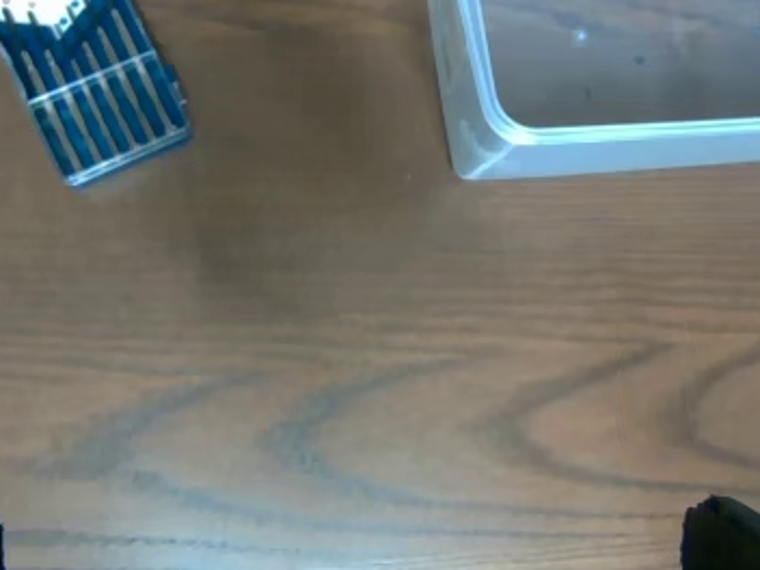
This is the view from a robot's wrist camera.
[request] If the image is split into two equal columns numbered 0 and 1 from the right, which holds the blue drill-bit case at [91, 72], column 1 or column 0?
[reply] column 1
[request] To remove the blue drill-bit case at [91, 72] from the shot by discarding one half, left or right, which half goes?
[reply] left
